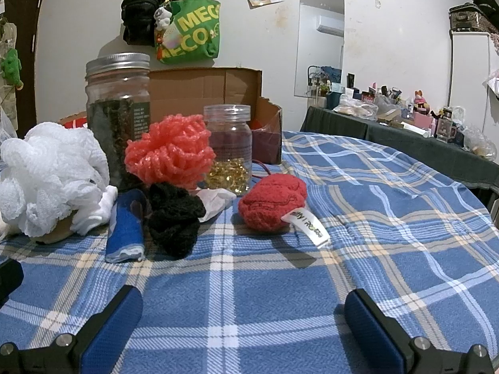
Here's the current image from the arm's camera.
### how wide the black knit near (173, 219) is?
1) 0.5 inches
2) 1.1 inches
2) 1.1 inches

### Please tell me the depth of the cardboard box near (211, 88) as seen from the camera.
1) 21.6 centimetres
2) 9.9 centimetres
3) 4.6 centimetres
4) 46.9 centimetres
4) 46.9 centimetres

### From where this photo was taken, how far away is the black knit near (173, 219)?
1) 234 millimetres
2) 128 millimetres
2) 128 millimetres

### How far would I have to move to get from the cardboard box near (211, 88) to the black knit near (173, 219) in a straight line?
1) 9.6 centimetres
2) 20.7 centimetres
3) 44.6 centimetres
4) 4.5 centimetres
3) 44.6 centimetres

